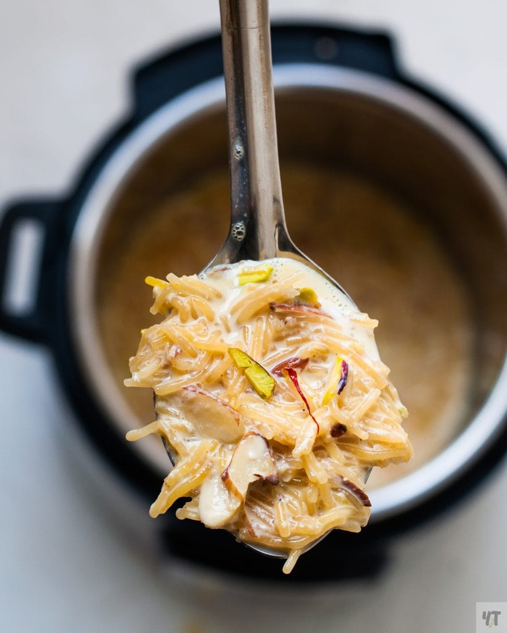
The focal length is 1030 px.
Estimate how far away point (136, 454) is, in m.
0.362
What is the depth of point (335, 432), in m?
0.281
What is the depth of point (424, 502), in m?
0.362
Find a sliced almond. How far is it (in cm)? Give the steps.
Pixel: (209, 414)
Opposite edges: (178, 392), (240, 436)
Size in pixels = √((240 - 178)² + (436 - 392)²) = 76 px
Physical size ≈ 2.1 cm
Distance = focal length · physical size / size in pixels = 1030 · 2.1 / 76 = 28.5 cm
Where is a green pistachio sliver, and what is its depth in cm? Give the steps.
Pixel: (254, 372)
Opposite edges: (231, 347), (272, 394)
Size in pixels = √((272 - 231)² + (394 - 347)²) = 62 px
Physical size ≈ 1.7 cm
Distance = focal length · physical size / size in pixels = 1030 · 1.7 / 62 = 28.2 cm
